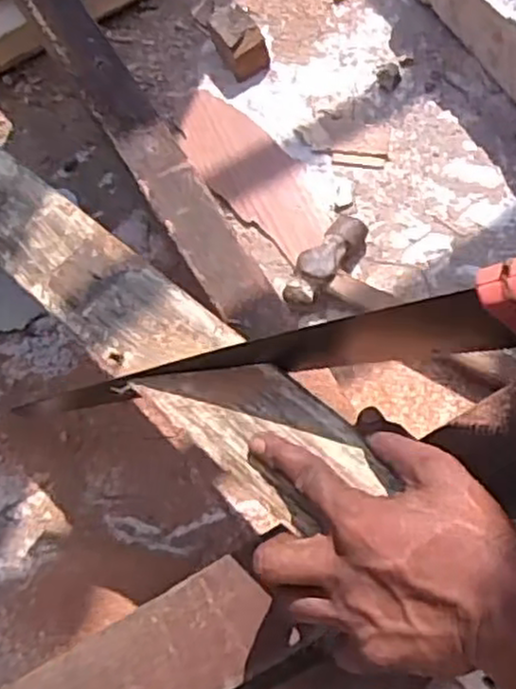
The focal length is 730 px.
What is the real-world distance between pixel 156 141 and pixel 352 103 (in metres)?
0.212

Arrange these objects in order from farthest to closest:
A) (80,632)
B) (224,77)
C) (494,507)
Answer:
(224,77), (80,632), (494,507)

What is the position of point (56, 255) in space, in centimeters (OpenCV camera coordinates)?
(-13.7, -6.3, 51.8)

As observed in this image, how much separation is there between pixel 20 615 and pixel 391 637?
0.347 meters

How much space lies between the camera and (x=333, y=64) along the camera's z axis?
2.364 ft

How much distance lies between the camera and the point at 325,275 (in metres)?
0.614

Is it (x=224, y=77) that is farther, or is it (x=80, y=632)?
(x=224, y=77)

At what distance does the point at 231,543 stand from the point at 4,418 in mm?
226

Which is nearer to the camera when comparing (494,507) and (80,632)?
(494,507)

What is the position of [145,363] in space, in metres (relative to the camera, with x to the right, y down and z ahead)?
(-0.069, 0.011, 0.469)

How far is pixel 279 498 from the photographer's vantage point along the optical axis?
1.371 ft

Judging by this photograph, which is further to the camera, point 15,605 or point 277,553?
point 15,605

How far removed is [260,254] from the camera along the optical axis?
65.9cm

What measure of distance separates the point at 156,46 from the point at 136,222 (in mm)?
211

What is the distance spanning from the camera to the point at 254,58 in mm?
711

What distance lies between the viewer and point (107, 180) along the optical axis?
0.721 metres

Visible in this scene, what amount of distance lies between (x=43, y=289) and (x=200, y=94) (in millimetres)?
321

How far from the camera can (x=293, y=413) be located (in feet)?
1.417

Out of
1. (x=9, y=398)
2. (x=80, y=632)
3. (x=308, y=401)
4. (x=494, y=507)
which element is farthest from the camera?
(x=9, y=398)

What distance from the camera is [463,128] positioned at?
2.201 ft

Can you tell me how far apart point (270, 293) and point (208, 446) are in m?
0.164

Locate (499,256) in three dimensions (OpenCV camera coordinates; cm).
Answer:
(21.6, -7.9, 62.6)

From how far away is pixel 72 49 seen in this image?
63.5 centimetres
